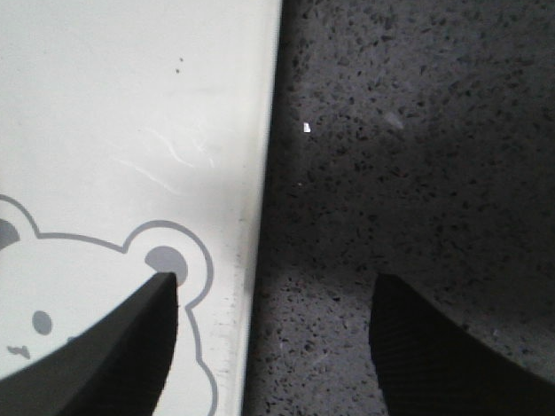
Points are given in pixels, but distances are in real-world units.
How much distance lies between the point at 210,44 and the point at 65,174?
0.075 meters

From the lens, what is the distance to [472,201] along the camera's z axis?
5.34 inches

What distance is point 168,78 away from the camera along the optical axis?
0.499 ft

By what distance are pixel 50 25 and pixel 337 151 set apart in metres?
0.112

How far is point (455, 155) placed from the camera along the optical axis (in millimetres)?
134

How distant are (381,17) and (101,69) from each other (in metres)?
0.098

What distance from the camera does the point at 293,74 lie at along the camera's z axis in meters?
0.138

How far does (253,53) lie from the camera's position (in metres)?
0.143

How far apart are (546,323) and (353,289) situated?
6.1 centimetres

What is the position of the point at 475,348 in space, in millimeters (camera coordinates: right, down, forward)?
(37, 26, 83)

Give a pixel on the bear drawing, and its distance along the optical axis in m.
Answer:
[100, 289], 0.177 m

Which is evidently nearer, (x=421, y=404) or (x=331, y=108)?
(x=421, y=404)

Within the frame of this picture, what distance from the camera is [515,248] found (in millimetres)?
137

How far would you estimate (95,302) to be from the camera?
0.585 feet

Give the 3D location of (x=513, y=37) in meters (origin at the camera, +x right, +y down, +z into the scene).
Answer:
(0.066, -0.048, 0.123)

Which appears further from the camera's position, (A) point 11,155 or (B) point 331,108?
(A) point 11,155

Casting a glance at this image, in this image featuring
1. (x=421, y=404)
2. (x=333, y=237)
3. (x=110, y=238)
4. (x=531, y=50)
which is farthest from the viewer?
(x=110, y=238)

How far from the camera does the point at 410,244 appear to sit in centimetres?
14.3

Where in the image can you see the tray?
(127, 104)
